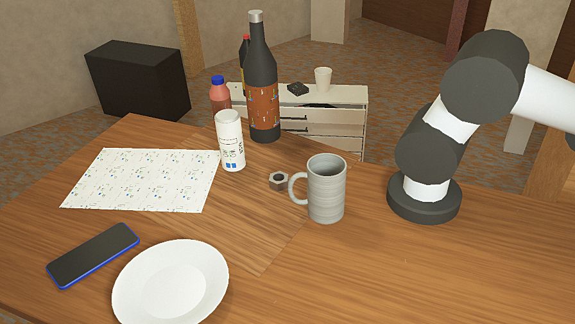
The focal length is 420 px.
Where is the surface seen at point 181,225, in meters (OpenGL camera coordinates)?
(-0.203, -0.122, -0.811)

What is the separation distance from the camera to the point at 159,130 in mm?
1085

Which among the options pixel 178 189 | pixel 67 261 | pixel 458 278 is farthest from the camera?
pixel 178 189

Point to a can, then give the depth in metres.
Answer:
[230,139], 0.880 metres

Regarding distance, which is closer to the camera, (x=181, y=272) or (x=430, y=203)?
(x=181, y=272)

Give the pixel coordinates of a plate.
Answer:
(171,284)

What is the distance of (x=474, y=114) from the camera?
629 millimetres

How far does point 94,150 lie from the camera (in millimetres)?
1027

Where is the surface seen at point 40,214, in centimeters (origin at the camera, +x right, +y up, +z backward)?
(-49.6, -10.5, -85.3)

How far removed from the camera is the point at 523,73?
0.61 meters

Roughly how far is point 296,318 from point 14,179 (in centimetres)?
246.1

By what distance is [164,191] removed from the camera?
35.18 inches

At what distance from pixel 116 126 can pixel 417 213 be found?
78.5 centimetres

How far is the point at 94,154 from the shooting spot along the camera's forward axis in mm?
1012

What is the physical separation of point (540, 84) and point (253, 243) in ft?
1.75

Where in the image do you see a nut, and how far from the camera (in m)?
(278,180), 0.906 m

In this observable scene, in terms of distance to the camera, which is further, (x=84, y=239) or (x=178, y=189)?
(x=178, y=189)

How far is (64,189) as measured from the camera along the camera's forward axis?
913 mm

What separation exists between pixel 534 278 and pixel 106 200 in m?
0.81

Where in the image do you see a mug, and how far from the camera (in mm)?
(323,188), 747 mm

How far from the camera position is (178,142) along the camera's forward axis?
1.04 metres
